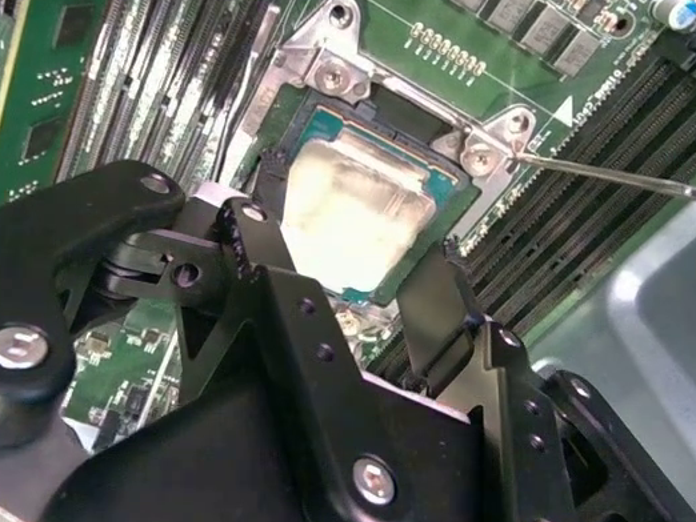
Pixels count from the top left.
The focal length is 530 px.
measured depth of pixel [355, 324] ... 18.0 centimetres
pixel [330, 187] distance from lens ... 14.6 centimetres
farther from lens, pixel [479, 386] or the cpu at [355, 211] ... the cpu at [355, 211]
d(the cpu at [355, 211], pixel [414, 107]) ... 3.2 centimetres
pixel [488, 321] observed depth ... 12.4 centimetres
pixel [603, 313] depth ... 17.9 centimetres
